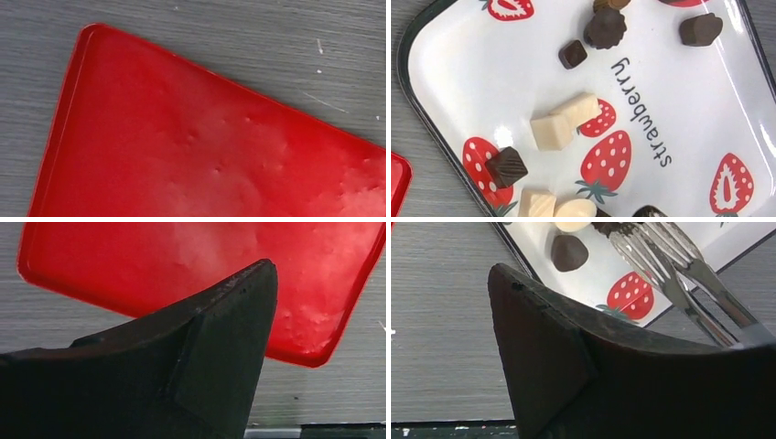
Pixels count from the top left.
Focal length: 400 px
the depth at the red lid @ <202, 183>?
304 mm.
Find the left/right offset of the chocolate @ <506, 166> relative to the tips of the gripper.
99 mm right.
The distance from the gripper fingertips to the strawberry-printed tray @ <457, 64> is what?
220 mm.
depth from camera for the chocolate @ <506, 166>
321 mm.
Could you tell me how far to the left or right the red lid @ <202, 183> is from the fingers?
141 mm left.
